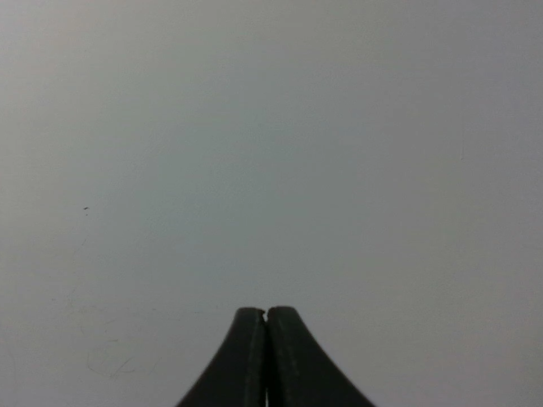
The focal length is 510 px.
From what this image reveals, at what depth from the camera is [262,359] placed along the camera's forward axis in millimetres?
95

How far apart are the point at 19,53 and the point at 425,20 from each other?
18.37 inches

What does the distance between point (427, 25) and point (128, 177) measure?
0.39 m

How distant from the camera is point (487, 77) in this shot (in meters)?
0.61

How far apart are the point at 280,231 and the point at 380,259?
0.13 meters

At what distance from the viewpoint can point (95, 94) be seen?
0.60 metres

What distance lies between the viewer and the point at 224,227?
62.0 centimetres

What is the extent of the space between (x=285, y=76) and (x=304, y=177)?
0.391 feet

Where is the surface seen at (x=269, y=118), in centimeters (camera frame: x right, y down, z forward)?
(-0.2, -10.0, 60.4)

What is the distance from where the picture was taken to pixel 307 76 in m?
0.60

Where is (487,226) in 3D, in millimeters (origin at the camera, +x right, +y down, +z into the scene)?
(257, 28, 626)

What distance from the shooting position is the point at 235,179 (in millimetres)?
612

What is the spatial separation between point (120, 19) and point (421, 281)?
1.542 ft

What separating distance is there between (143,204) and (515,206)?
44.3 cm

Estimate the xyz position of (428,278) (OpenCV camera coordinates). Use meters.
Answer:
(0.190, 0.091, 0.630)

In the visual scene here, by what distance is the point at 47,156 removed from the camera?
1.983 ft

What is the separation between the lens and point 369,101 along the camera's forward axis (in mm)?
604

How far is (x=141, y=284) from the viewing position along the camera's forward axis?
2.051 feet
